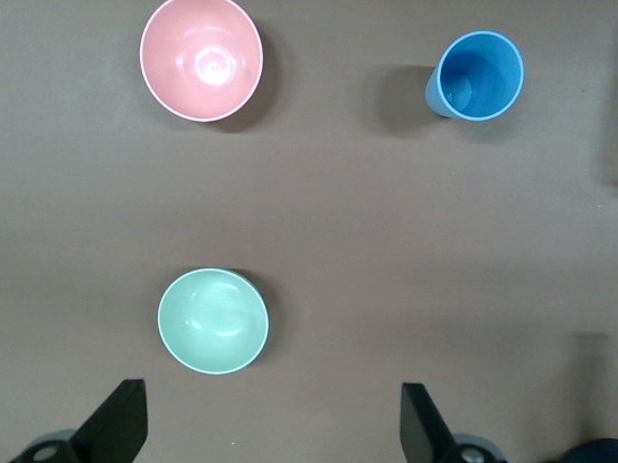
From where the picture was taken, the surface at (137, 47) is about 52 centimeters away.
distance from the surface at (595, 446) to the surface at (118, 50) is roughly 80 centimeters
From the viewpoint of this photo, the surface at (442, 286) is 56 centimeters away.
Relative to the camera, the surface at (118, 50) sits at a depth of 52 centimeters.
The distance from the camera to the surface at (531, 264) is 55 centimeters.
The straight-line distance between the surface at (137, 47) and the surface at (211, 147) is 15 centimeters.
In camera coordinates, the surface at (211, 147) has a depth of 54 centimeters.
